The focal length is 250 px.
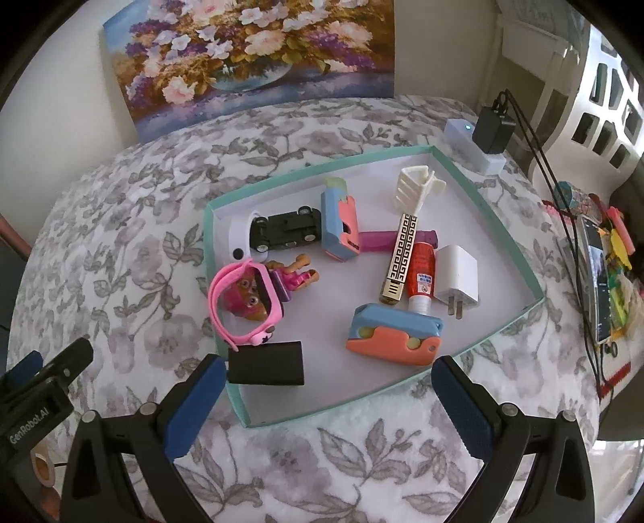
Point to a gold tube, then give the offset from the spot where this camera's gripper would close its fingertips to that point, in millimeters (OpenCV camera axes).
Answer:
[403, 258], offset (63, -58, 70)

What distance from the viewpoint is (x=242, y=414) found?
0.17 metres

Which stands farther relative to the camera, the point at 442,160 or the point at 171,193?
the point at 171,193

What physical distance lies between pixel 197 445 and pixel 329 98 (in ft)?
1.88

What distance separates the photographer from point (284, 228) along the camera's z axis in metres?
0.22

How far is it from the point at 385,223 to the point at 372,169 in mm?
82

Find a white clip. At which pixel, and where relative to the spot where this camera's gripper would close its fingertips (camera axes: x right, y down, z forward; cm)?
(415, 187), offset (8.3, -12.8, 8.3)

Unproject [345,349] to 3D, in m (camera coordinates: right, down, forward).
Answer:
(0.015, 0.054, 0.198)

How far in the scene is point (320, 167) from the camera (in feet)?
0.84

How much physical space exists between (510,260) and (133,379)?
43.3cm

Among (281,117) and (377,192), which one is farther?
(281,117)

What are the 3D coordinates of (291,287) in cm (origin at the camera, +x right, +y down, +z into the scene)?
(-2.7, 0.3, 18.8)

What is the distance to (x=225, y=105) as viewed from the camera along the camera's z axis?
1.255ft

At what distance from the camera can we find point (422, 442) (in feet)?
0.53

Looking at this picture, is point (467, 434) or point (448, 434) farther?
point (448, 434)

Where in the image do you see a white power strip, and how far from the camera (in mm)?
(475,149), 276 mm

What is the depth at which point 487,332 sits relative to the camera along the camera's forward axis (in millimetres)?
192

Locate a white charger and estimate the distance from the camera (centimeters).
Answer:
(457, 276), 17.8 centimeters

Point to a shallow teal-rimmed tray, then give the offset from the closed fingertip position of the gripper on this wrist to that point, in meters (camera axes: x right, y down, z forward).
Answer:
(487,209), offset (0.177, -0.118, 0.093)

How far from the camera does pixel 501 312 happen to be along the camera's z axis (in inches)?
7.79

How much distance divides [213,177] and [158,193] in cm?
10.5

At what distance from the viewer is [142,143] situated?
0.41 meters

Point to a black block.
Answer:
(266,362)
